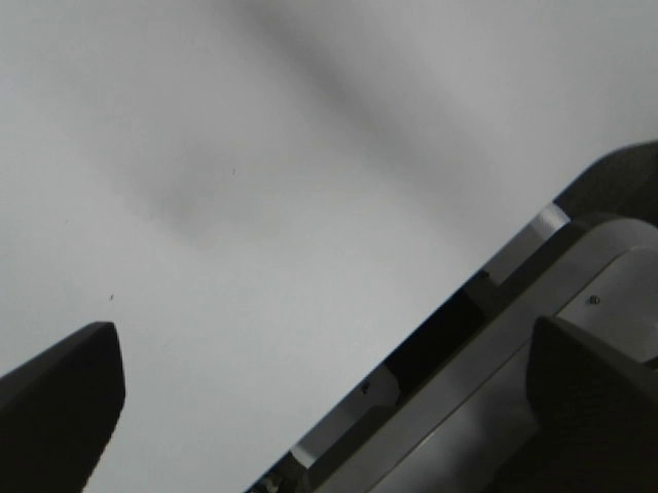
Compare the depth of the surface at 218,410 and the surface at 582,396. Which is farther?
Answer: Ranking the surface at 218,410 and the surface at 582,396 by depth, the farther comes out as the surface at 218,410.
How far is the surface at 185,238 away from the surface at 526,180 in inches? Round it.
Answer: As the crow flies, the surface at 185,238 to the surface at 526,180 is 7 in.
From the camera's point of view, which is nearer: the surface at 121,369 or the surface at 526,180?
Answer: From the camera's viewpoint, the closer of the surface at 121,369 and the surface at 526,180 is the surface at 121,369.
